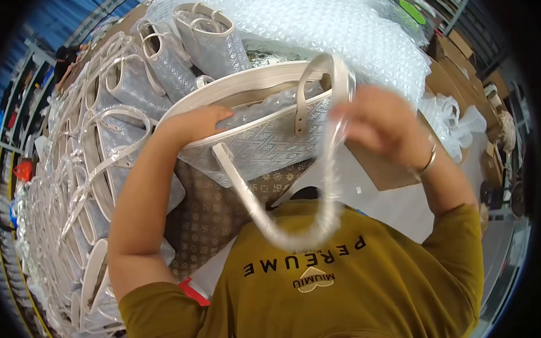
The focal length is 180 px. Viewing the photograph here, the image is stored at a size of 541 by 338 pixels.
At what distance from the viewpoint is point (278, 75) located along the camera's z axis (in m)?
0.306

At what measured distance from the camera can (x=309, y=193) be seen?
2.289 feet

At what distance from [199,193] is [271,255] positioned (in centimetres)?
36.9

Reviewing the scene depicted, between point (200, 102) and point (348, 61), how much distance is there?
405mm

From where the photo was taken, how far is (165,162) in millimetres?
209

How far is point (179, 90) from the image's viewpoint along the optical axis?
489mm

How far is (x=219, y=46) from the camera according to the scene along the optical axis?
0.353 metres

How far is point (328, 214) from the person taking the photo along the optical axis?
0.161 meters

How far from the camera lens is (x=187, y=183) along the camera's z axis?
519 mm

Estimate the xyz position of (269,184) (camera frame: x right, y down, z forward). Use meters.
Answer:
(-0.003, 0.043, 0.507)

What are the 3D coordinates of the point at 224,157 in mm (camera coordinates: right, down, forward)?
(-64, -17, 251)

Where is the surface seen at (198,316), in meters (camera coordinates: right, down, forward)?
(-0.082, 0.175, 0.151)

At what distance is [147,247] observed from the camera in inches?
7.01

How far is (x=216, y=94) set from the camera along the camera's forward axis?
0.309m
